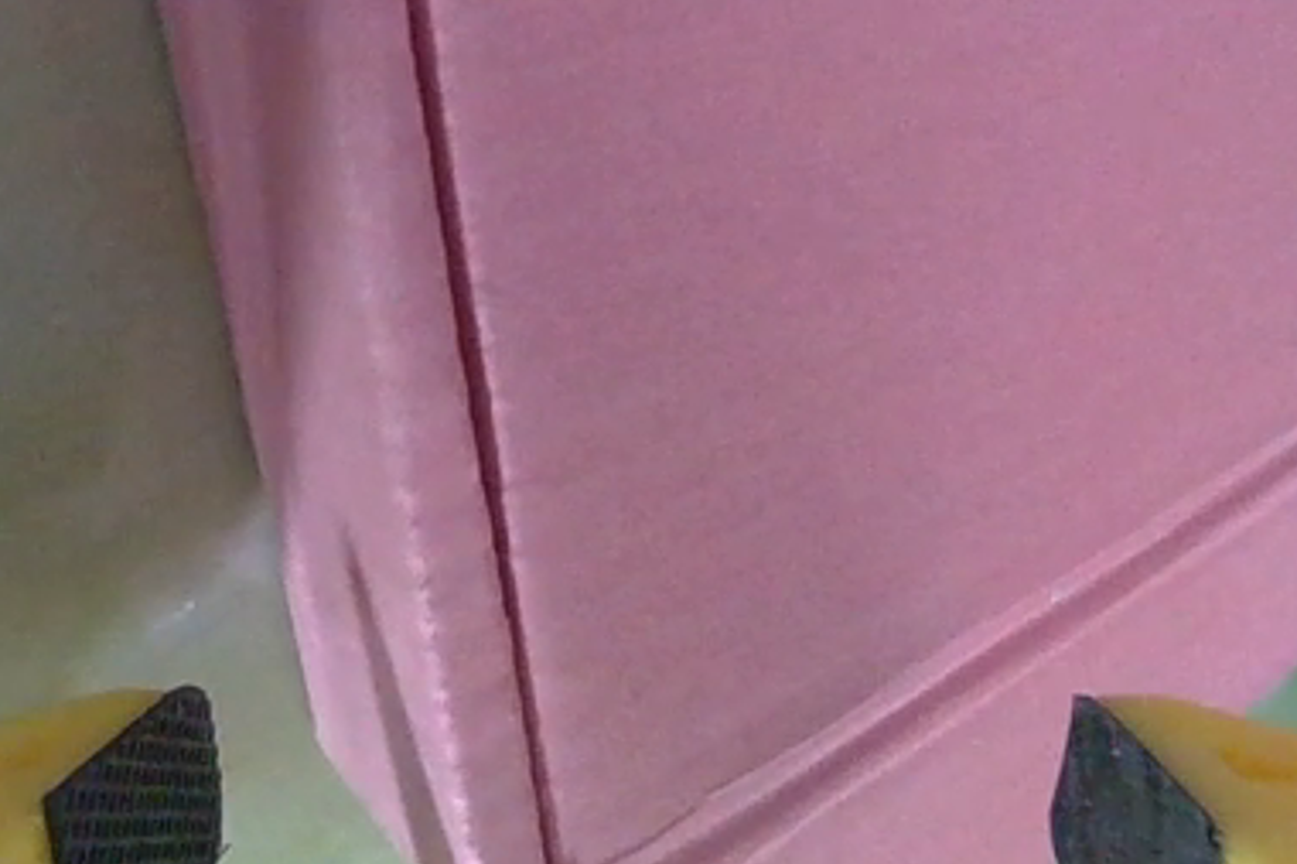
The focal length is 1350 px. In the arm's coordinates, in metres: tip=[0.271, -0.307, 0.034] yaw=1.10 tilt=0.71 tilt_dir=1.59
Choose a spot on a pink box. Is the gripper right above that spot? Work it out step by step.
Pink box: at (933, 15)
Going straight down, the gripper lands at: (633, 674)
Error right in the image ≈ 0.018 m
Error up in the image ≈ 0.047 m
Image right, in the arm's axes = (cos(yaw), sin(yaw)) = (cos(1.10), sin(1.10)) = (0.454, 0.891)
Image up, in the arm's axes = (-sin(yaw), cos(yaw)) = (-0.891, 0.454)
Move = error right × image right + error up × image up = 0.018 × (0.454, 0.891) + 0.047 × (-0.891, 0.454) = (-0.034, 0.037) m
New position = tip + move = (0.271, -0.307) + (-0.034, 0.037) = (0.237, -0.270) m
Distance to move = √((-0.034)² + 0.037²) = 0.050 m
Lined up (within 0.02 m)? 0.050 ≥ 0.02, so no
